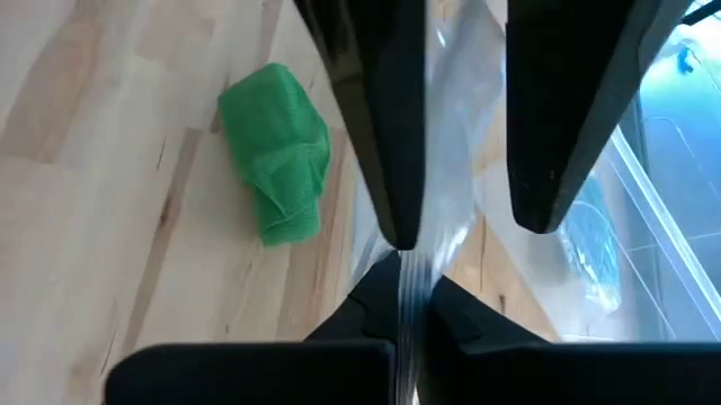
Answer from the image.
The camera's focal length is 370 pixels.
[request] Could a parallel gripper set to 10 cm close around the green gauze bandage? (yes/no)
[reply] Yes.
[request] Report the longest visible dimension of the green gauze bandage. (in centimeters) Reply in plain English.
[reply] Estimated 11.3 cm.
